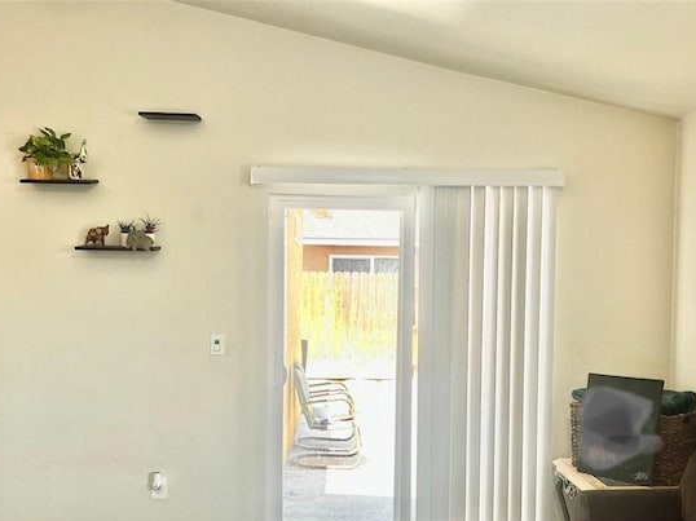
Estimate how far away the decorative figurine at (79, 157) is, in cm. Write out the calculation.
Opposite edges: (83, 138), (74, 180)
Physical span: about 21.2 cm
Span in pixels = sqrt((83 - 74)^2 + (180 - 138)^2) = 43 px
Focal length: about 640 px
Distance from the camera = focal length * physical span / span in pixels = 640 * 21.2 / 43 = 315.5 cm
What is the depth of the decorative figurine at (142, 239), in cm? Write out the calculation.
Opposite edges: (126, 240), (154, 240)
Physical span: about 13.9 cm
Span in pixels = 154 - 126 = 28 px
Distance from the camera = focal length * physical span / span in pixels = 640 * 13.9 / 28 = 317.7 cm
